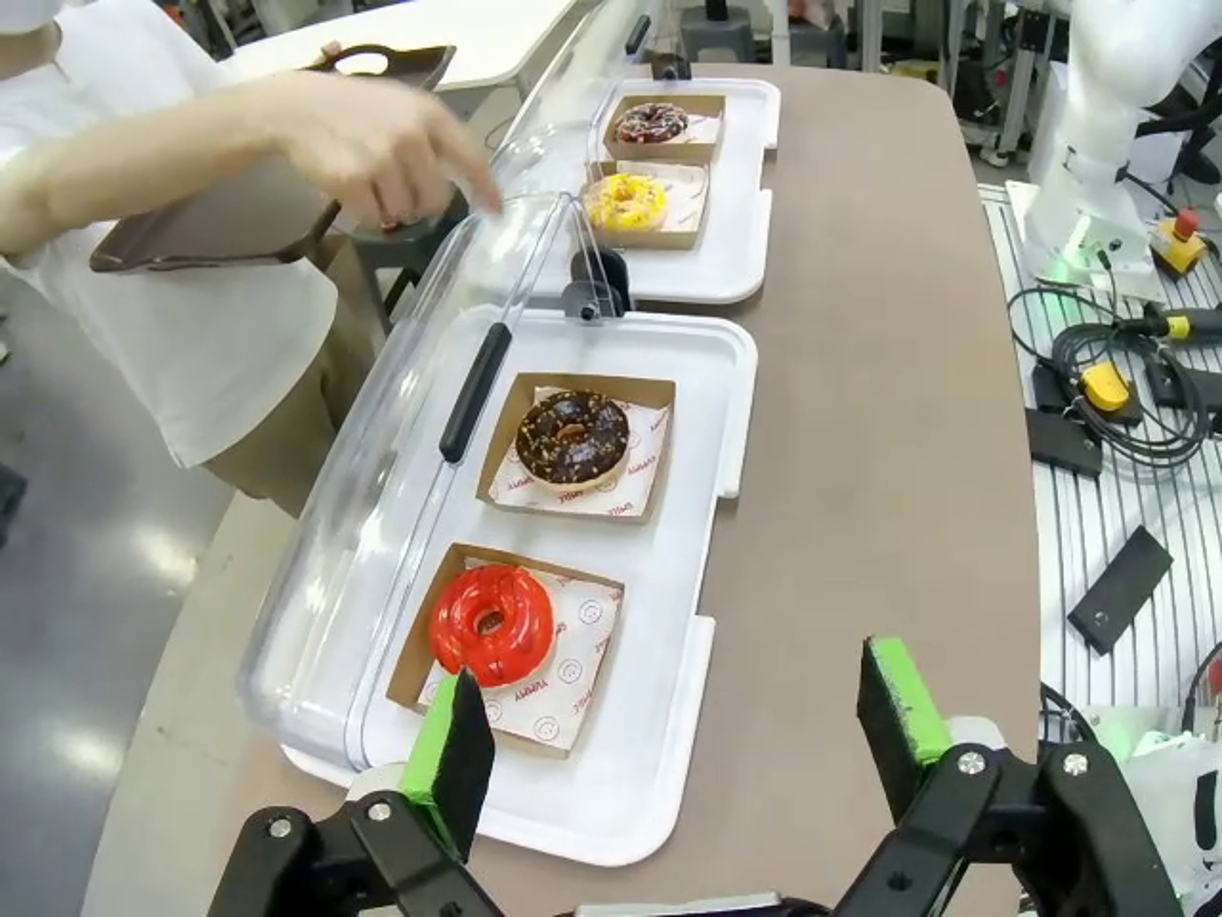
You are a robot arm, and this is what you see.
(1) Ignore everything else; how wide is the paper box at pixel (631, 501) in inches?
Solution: For the paper box at pixel (631, 501), the width is 6 in.
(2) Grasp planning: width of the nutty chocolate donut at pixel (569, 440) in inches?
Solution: The real-world width of the nutty chocolate donut at pixel (569, 440) is close to 4 in.
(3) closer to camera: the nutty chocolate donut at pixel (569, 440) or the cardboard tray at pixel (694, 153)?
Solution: Looking at the nutty chocolate donut at pixel (569, 440) and the cardboard tray at pixel (694, 153), what sits nearer the lens is the nutty chocolate donut.
